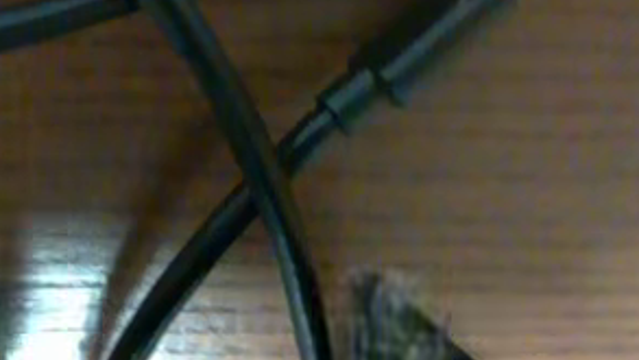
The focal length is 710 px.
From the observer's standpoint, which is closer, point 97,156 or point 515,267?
point 97,156

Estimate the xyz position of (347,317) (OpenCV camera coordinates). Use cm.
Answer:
(0.4, 2.0, 11.2)

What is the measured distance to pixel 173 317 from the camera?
10.1 cm

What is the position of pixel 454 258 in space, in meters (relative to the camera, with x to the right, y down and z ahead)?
(0.019, 0.011, 0.113)

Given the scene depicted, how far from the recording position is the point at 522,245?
0.380 ft

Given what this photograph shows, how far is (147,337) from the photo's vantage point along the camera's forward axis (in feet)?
0.33

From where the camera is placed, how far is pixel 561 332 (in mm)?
125

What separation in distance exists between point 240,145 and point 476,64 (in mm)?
35

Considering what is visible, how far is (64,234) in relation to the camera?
94 mm

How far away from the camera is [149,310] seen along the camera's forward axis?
0.329 feet

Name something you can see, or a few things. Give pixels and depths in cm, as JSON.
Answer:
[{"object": "plug", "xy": [445, 22], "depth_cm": 9.6}]

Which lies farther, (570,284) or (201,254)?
(570,284)

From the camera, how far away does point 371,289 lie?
11.1 cm

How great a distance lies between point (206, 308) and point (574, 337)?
0.06 metres

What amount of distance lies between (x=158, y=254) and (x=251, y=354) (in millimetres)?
22

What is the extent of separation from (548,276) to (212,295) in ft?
0.17

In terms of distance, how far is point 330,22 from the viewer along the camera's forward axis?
9.4 cm

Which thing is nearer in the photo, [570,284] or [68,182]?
[68,182]
